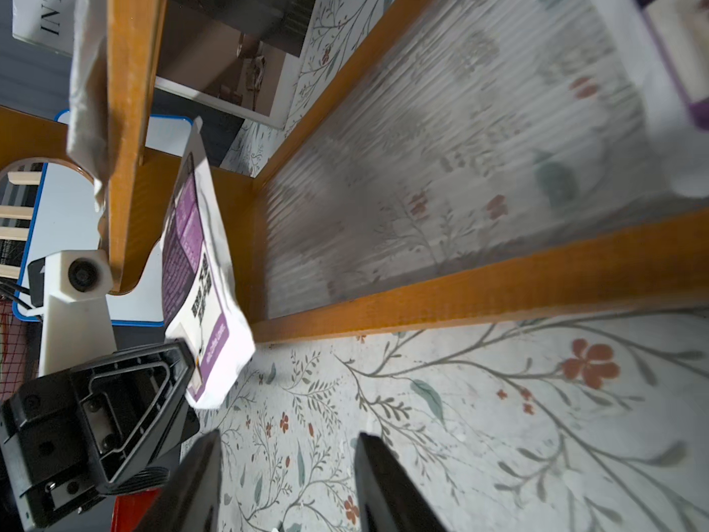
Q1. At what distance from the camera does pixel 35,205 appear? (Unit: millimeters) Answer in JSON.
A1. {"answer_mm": 398}

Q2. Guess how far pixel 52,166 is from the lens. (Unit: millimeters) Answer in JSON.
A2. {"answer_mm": 412}

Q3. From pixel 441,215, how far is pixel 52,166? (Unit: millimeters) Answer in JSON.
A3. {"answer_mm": 535}

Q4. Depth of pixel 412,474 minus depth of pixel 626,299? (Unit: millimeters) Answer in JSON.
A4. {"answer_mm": 76}

